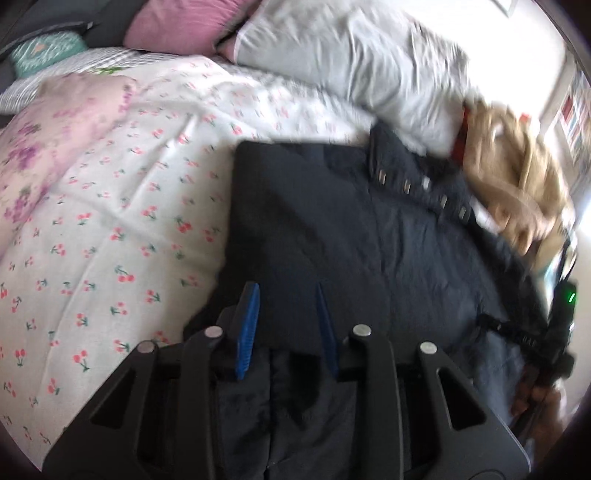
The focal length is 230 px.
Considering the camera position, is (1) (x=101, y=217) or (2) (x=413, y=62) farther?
(2) (x=413, y=62)

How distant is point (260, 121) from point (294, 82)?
0.302 meters

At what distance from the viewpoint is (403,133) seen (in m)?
0.564

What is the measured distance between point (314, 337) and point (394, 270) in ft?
0.389

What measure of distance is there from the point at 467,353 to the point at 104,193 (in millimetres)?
416

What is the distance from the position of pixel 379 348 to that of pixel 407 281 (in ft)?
0.557

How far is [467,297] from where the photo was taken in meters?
0.236

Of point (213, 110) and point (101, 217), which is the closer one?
point (101, 217)

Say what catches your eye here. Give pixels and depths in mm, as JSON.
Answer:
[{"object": "bed", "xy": [122, 207], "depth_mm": 159}]

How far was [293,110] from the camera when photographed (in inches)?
12.08

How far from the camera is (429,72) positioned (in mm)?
467

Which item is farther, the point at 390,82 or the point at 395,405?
the point at 390,82

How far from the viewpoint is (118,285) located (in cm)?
13.0

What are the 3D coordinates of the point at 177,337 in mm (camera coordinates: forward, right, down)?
(132, -76, 70)

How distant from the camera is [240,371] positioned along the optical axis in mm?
62

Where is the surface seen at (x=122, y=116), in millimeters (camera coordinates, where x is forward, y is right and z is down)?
(206, -214, -154)

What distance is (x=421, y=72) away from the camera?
1.502 ft

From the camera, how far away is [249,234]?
0.165m
